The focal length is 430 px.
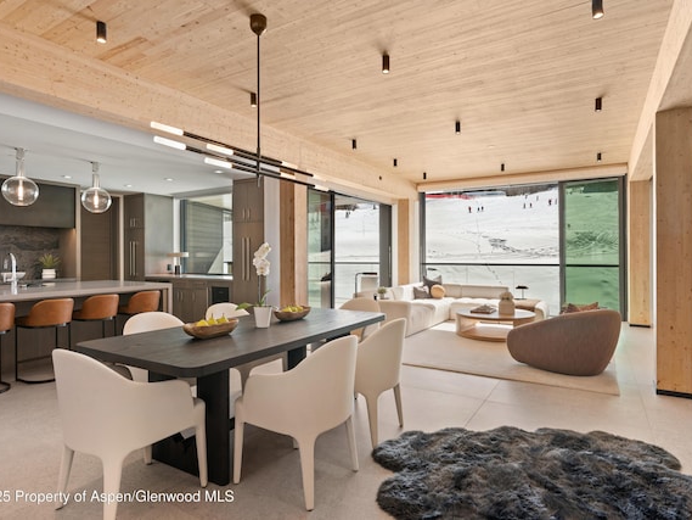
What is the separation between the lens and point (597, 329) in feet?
13.4

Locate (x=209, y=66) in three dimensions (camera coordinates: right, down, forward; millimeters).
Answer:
(-1146, -1630, 3610)

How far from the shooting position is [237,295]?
6392mm

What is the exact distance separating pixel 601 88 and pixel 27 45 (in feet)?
15.8

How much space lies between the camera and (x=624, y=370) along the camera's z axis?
4483 mm

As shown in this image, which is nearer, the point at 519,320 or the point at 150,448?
the point at 150,448

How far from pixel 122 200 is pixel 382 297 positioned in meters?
5.54

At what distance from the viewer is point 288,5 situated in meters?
2.73

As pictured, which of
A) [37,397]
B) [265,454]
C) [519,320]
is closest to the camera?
[265,454]

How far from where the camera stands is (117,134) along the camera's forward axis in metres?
4.51

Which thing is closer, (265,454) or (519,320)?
(265,454)

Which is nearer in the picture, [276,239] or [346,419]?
[346,419]

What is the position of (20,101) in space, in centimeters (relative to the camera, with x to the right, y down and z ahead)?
(-273, -132, 362)

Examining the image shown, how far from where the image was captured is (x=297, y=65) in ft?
11.7

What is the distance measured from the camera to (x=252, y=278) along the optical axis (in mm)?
6227

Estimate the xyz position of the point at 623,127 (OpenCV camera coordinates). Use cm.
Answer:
(349, -167, 528)

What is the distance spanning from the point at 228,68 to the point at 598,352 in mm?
4362

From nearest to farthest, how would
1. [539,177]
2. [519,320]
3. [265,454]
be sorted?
1. [265,454]
2. [519,320]
3. [539,177]

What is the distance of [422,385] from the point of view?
4012mm

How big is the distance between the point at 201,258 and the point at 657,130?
754 cm

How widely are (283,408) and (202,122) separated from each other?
334 centimetres

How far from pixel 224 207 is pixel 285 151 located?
331 cm

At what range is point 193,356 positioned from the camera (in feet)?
7.20
